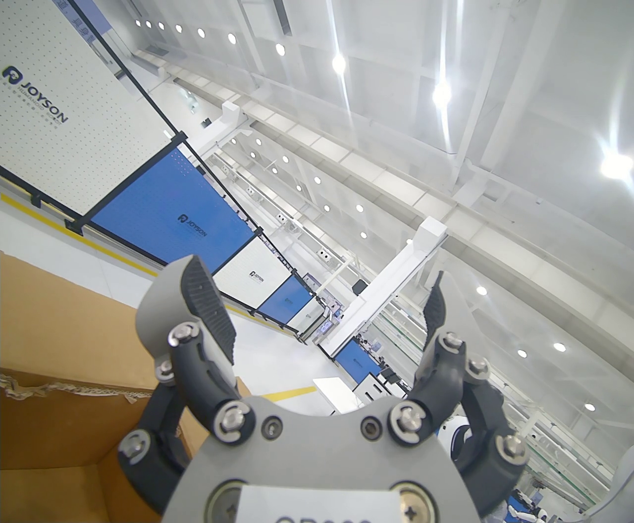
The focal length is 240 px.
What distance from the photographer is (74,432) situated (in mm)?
303

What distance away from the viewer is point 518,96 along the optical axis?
5.37 meters

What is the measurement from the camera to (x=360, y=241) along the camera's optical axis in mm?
11448

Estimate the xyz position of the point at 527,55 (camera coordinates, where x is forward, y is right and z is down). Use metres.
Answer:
(4.643, 4.523, -4.589)

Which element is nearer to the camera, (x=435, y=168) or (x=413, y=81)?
(x=413, y=81)

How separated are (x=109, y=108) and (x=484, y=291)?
10.39 meters

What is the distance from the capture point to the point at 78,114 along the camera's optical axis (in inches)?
55.66

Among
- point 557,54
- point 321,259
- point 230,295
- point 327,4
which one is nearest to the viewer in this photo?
point 230,295

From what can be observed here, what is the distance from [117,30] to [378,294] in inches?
721.06

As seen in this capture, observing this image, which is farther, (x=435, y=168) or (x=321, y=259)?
(x=321, y=259)

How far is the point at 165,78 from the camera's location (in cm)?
1195.9

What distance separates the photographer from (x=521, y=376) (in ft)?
29.18

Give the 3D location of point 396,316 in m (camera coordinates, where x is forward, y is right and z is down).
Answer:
(10.741, 3.330, 2.493)

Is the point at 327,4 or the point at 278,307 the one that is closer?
the point at 278,307

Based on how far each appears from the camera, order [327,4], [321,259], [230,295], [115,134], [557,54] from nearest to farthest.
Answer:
[115,134] < [230,295] < [557,54] < [327,4] < [321,259]

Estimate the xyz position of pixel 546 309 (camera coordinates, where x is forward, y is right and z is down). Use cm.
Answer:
(715.9, 709.4, 153.6)

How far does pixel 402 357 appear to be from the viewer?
9819 millimetres

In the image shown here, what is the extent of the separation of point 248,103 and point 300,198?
17.966 ft

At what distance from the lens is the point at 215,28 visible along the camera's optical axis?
32.271 feet

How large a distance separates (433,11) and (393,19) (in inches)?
46.69

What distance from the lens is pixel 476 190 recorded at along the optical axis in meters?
7.79

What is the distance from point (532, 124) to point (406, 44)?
4.09 meters

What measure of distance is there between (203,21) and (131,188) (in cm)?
1368.5
